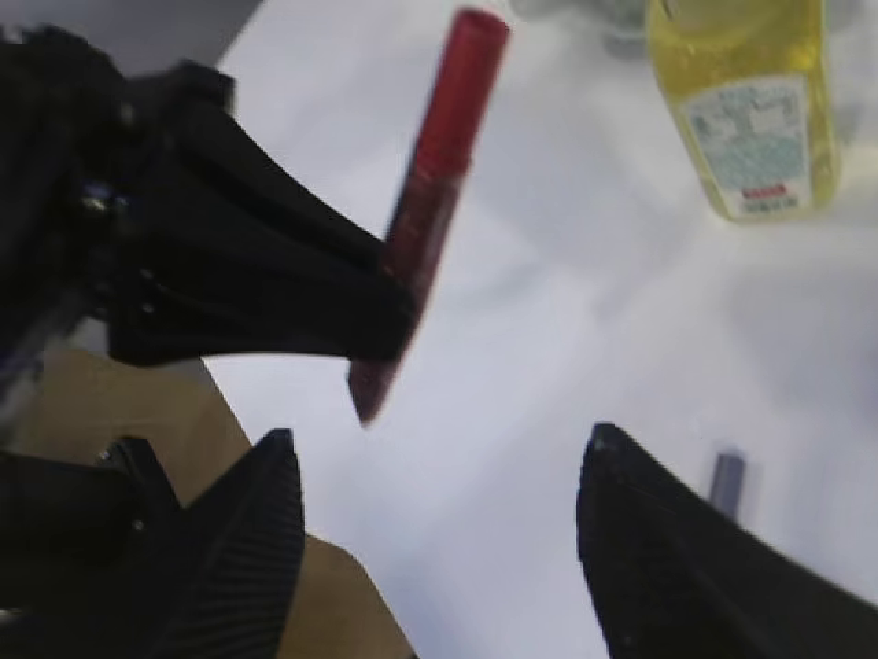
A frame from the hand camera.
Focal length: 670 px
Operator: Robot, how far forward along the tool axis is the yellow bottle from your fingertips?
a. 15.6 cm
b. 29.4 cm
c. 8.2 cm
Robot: a.
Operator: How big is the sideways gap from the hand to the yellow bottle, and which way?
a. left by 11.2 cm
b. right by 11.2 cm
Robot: b.
